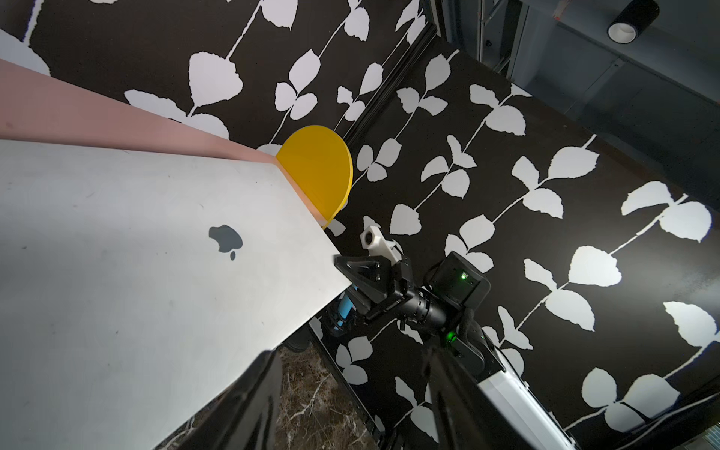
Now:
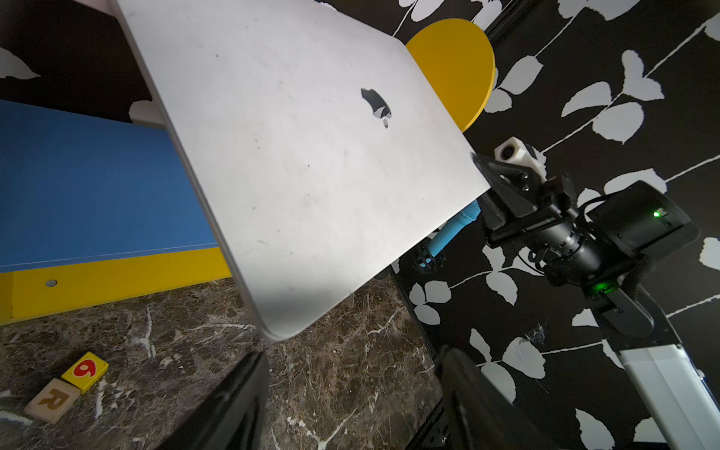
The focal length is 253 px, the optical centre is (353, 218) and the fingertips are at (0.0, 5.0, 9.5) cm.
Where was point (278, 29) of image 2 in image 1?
[117, 195]
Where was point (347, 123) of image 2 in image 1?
[183, 270]
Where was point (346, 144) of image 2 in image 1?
[175, 292]
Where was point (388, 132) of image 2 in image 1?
[235, 263]
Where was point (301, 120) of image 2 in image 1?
[121, 284]
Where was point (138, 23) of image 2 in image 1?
out of view
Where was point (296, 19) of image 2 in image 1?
[141, 176]
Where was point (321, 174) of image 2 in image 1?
[132, 336]
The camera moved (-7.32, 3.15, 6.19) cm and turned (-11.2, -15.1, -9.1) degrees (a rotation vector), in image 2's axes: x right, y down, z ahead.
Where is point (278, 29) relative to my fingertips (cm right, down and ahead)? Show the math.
In image 1: (117, 195)
Lens distortion: small, but non-square pixels can throw off triangulation
Estimated depth ≈ 16.5 cm
Right of the camera ≈ -4.9 cm
Down from the camera ≈ -11.6 cm
Offset = (right, down, depth) - fingertips = (-4.9, -11.6, 16.5) - (0.0, 5.0, 9.5) = (-4.9, -16.6, 7.0) cm
Between the fingers? no
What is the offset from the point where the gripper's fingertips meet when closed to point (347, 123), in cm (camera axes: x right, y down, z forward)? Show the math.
In image 1: (183, 270)
Lens distortion: small
Corrected for the turn = (183, 270) rotated by (11.2, 15.1, 9.1) degrees = (267, 198)
Disparity in x = 267 - 347 = -80 px
Pixels from centre = 267 - 353 = -86 px
Depth = (focal length × move right - pixels from centre × move ahead) / disparity = (253 × (-7.32) - (-86) × 6.19) / (-80) = (-1851.96 - (-532.34)) / (-80) = -1319.62 / (-80) = 16.5 cm
Right of the camera ≈ -0.4 cm
Down from the camera ≈ -5.8 cm
Offset = (right, down, depth) - fingertips = (-0.4, -5.8, 16.5) - (0.0, 5.0, 9.5) = (-0.4, -10.8, 7.0) cm
Between the fingers? no
